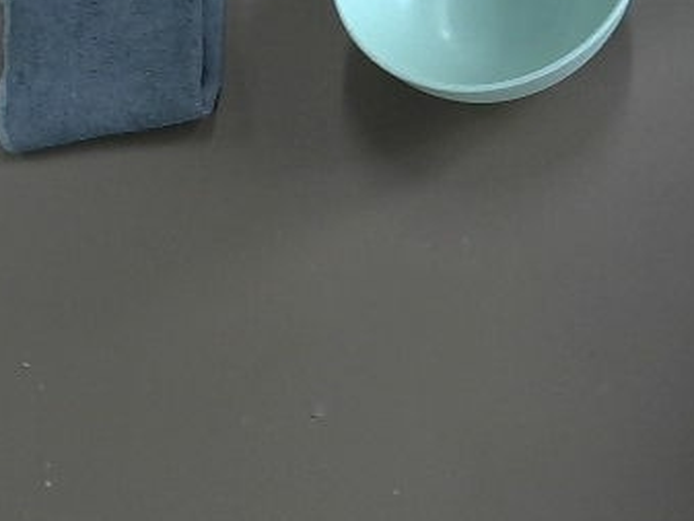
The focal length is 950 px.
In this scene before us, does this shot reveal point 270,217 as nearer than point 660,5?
No

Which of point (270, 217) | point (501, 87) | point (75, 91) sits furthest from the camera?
point (75, 91)

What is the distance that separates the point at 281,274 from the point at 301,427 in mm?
72

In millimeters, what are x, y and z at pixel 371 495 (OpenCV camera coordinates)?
(11, 101, 415)

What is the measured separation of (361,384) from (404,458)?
0.124 ft

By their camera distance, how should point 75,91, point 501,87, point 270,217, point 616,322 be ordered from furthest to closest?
point 75,91 > point 270,217 > point 616,322 > point 501,87

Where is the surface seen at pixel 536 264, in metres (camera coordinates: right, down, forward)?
(0.083, 0.002, 0.414)

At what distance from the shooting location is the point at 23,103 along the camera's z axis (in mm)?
507

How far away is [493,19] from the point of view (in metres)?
0.434

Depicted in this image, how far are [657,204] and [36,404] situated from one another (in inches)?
12.23

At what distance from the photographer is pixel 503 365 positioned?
0.409m

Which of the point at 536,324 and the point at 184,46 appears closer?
the point at 536,324

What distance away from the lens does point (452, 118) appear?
1.448 ft

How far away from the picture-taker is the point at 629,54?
421 millimetres

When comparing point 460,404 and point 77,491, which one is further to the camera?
point 77,491

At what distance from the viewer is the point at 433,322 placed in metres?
0.423

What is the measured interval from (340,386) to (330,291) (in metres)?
0.044

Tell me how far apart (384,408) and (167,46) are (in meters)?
0.215

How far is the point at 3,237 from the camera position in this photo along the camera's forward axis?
50.6cm

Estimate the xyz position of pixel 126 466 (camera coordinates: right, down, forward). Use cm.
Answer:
(-10.3, 9.7, 45.5)

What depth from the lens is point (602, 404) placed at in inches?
15.46

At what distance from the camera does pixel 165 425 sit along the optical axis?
45.3 cm

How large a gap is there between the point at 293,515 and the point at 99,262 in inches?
6.37
